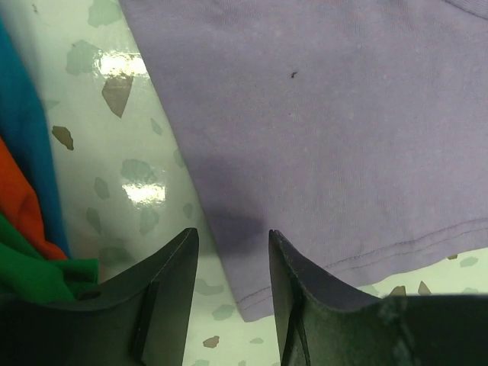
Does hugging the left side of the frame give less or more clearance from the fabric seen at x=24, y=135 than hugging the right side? Less
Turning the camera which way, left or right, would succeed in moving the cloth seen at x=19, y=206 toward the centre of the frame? Left
